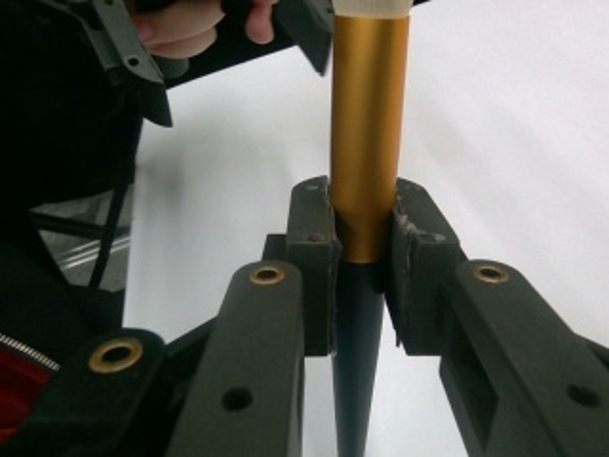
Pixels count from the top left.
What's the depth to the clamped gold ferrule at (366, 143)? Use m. 0.087 m.
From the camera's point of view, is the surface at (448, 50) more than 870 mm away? No.
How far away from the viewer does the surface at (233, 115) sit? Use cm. 39.9 cm.
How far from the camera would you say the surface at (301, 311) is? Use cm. 6.6 cm.
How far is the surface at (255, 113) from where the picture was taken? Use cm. 39.2 cm.
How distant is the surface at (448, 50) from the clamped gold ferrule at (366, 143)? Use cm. 35.3 cm.
